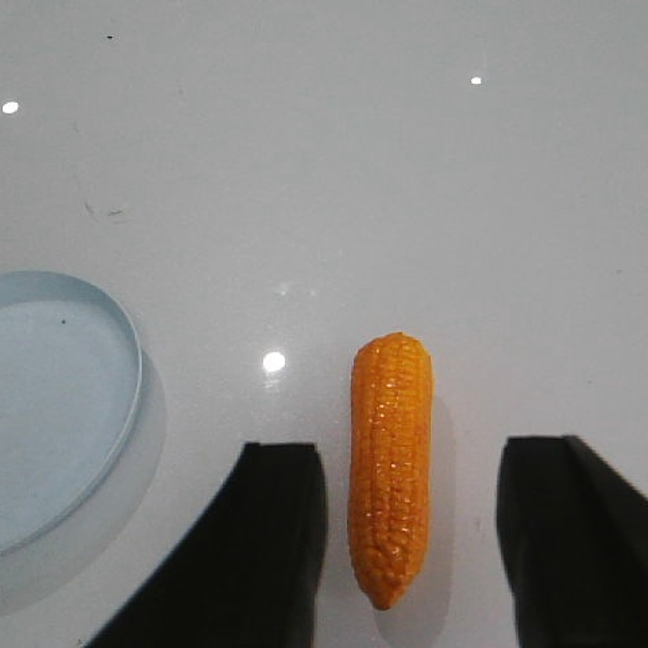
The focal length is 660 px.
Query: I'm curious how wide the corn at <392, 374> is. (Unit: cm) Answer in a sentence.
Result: The width of the corn at <392, 374> is 3.8 cm.
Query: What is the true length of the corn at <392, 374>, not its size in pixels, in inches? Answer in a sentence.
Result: At its longest, the corn at <392, 374> measures roughly 5.3 in.
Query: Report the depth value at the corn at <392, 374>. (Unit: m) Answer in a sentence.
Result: From the lens, the corn at <392, 374> is about 0.345 m away.
